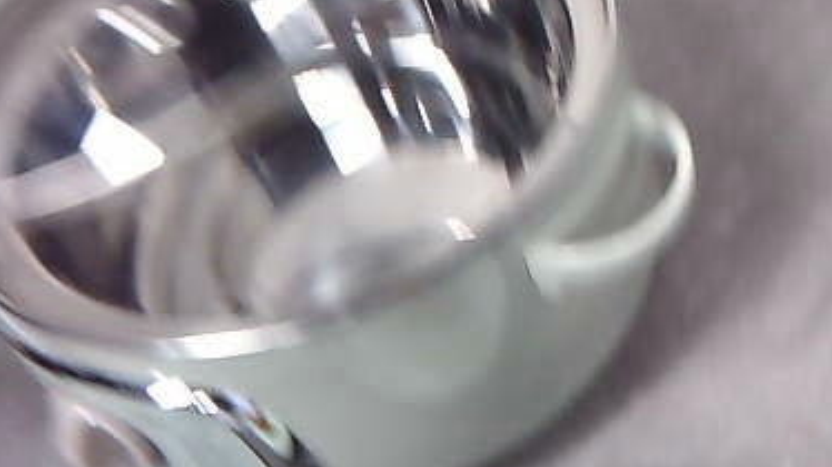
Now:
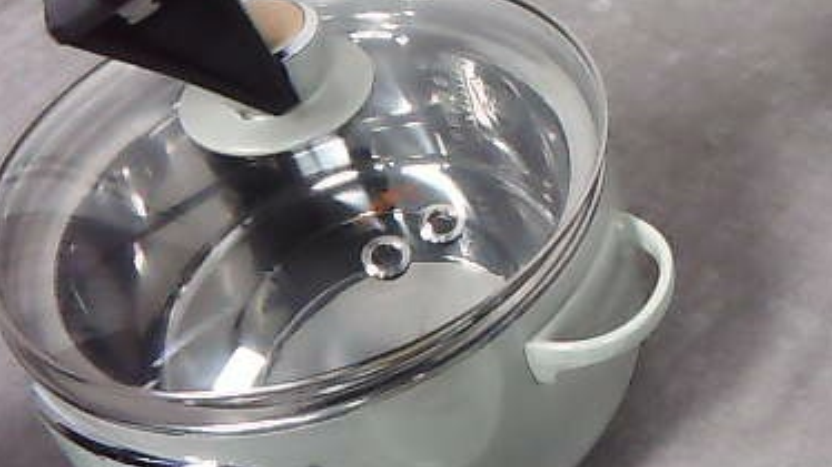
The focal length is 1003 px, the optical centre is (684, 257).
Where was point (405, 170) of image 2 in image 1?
[395, 51]
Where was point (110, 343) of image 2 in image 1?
[73, 253]
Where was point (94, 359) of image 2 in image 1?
[56, 271]
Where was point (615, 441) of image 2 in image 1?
[630, 353]
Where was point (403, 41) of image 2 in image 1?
out of view
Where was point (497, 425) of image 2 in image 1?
[497, 347]
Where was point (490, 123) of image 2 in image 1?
out of view
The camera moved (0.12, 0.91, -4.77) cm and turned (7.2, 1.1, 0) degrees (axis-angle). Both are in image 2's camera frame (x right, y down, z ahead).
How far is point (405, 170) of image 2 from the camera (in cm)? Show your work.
In image 1: (395, 51)
Lens distortion: small
With the camera's turn undone = (395, 51) rotated by (-7.2, -1.1, 0) degrees = (379, 179)
Disparity in x = 379 - 405 = -26 px
Pixels from centre = 379 - 684 = -305 px
Depth = (focal length * move right - pixels from centre * move ahead) / disparity = (1003 * 0.12 - (-305) * (-4.77)) / (-26) = (120.36 - 1454.85) / (-26) = -1334.49 / (-26) = 51.3 cm
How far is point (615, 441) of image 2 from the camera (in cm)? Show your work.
In image 1: (630, 353)
Lens distortion: small
With the camera's turn undone = (630, 353) rotated by (-7.2, -1.1, 0) degrees = (609, 483)
Disparity in y = 483 - 441 = 42 px
Pixels from centre = 483 - 257 = 226 px
Depth = (focal length * move down - pixels from centre * move ahead) / disparity = (1003 * 0.91 - 226 * (-4.77)) / 42 = (912.73 - (-1078.02)) / 42 = 1990.75 / 42 = 47.4 cm
